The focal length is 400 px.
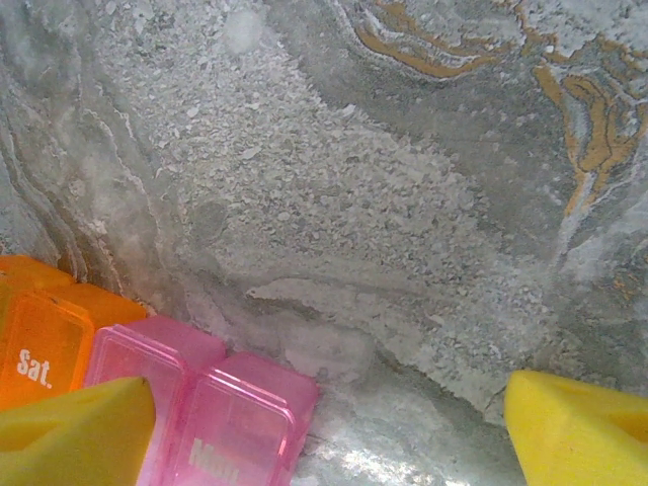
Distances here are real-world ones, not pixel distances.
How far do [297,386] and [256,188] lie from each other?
5.4 cm

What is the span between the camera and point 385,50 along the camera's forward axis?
100 mm

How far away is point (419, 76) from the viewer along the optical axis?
0.10 meters

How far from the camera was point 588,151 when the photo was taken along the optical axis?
8.9 cm

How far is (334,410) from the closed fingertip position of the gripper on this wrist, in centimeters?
1.7

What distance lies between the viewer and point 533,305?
3.65 inches

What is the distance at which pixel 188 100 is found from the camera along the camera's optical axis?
117mm

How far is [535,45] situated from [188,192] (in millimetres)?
98

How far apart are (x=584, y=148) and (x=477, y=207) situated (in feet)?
0.09

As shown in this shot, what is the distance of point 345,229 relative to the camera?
4.11 inches

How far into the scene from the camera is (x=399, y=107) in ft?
0.33

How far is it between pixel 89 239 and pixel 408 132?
0.345 ft

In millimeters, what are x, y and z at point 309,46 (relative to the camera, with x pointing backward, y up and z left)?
(-106, 53, 4)

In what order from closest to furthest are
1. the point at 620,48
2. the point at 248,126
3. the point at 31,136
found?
the point at 620,48 < the point at 248,126 < the point at 31,136

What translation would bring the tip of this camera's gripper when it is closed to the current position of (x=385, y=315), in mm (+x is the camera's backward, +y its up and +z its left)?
(-9, 17, -14)

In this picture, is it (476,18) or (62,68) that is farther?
(62,68)

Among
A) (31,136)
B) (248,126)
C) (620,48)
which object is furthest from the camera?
(31,136)

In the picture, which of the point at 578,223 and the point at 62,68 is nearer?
the point at 578,223

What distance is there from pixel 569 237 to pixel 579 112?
0.093ft

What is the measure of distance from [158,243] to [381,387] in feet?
0.26

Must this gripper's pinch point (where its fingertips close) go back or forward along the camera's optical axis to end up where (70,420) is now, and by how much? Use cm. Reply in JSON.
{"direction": "back", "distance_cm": 2.4}

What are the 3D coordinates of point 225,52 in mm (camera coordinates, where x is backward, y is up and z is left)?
(-113, 55, 29)

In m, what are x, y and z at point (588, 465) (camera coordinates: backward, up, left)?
(-0.067, -0.038, -0.045)

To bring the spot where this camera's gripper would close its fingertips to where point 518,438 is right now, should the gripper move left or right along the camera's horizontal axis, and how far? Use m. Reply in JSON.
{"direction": "right", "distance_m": 0.043}

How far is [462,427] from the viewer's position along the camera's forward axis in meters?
0.10

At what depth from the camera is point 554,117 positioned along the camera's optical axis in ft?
0.30

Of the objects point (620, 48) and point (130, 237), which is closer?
point (620, 48)
